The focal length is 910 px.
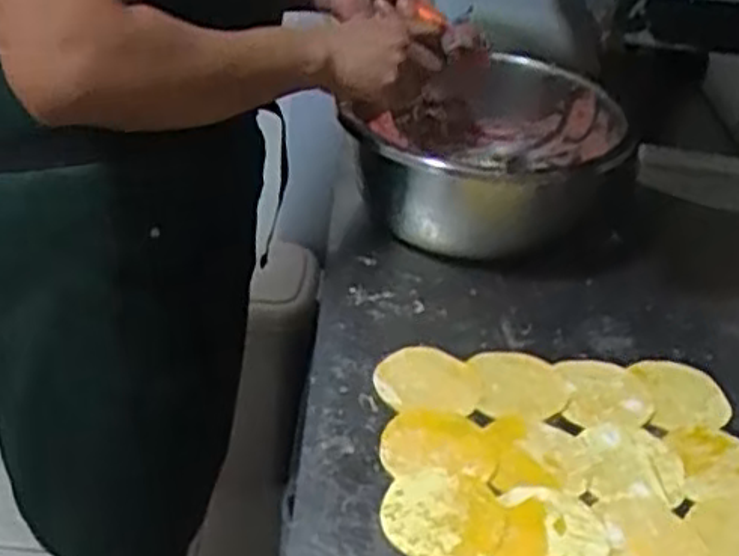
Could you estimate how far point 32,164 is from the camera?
0.732m

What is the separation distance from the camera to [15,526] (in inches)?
59.63

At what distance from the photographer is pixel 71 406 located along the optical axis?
879mm

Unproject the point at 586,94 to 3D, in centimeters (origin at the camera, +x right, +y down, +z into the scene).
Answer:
(22.1, -18.7, 92.4)

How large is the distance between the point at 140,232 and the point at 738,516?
0.520 metres

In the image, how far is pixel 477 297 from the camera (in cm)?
81.5

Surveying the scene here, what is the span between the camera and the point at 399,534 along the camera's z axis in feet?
1.968

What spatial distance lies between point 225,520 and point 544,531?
977mm

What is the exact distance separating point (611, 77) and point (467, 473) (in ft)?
2.387

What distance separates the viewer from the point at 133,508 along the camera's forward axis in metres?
0.929

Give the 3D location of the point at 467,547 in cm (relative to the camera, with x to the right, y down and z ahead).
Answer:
(6.4, 17.5, 59.6)

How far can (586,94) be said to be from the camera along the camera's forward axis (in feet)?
3.033

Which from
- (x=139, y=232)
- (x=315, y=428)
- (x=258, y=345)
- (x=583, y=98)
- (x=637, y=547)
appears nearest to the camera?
(x=637, y=547)

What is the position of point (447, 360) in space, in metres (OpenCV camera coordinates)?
(0.064, 0.068, 0.744)

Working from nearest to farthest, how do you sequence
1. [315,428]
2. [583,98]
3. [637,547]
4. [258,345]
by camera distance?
[637,547], [315,428], [583,98], [258,345]

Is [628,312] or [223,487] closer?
[628,312]

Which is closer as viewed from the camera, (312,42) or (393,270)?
(312,42)

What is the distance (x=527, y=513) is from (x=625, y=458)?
0.098m

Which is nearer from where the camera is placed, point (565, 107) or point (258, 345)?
point (565, 107)

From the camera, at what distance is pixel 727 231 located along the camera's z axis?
1.008 m

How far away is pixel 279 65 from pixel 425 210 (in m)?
0.205

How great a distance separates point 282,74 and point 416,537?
0.350 meters

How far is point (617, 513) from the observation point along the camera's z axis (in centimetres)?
63.5
